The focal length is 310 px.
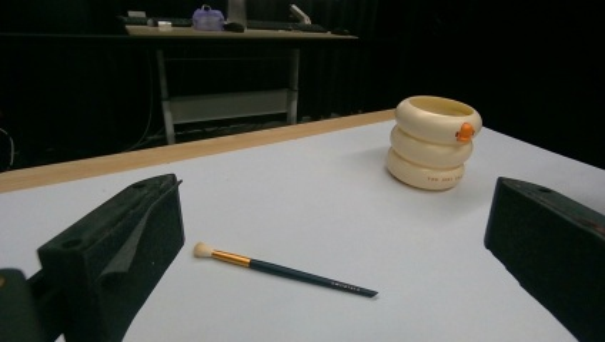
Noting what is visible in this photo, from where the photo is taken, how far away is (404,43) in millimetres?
1297

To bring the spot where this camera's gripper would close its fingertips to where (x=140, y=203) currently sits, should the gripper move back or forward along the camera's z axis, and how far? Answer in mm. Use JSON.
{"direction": "back", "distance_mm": 43}

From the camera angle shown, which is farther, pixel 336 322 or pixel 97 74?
pixel 97 74

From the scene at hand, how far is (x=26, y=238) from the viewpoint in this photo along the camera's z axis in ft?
0.900

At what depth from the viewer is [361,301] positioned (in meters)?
0.246

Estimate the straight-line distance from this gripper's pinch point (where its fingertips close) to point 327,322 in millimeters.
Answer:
155

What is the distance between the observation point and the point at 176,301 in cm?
23.3

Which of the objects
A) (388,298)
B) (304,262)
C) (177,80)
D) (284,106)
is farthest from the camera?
(284,106)

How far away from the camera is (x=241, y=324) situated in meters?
0.222

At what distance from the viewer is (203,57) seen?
1.645 m

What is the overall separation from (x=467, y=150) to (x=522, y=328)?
20.3 centimetres

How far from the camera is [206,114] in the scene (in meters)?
1.772

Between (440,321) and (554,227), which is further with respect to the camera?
(440,321)

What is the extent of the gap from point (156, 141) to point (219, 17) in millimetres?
901

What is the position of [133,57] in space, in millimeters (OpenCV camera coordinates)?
(-889, -599, 1615)

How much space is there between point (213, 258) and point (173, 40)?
911 millimetres

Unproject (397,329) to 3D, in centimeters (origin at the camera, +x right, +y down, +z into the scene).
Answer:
(7.0, 11.7, 22.7)

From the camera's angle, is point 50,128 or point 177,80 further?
point 177,80

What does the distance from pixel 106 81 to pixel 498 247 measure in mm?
1636

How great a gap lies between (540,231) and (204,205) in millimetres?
313

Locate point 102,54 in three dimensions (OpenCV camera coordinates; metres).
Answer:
(-0.891, -0.519, 1.363)

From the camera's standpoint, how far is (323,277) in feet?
0.857

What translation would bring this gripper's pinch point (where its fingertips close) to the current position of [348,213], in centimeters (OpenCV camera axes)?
(4.2, 3.9, 23.3)

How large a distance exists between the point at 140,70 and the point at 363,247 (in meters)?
1.752

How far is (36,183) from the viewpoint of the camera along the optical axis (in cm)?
37.7

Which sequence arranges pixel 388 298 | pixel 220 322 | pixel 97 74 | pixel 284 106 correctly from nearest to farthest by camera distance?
1. pixel 220 322
2. pixel 388 298
3. pixel 97 74
4. pixel 284 106

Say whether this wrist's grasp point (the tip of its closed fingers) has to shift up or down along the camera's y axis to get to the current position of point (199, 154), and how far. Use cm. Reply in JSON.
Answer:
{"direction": "up", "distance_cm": 3.3}
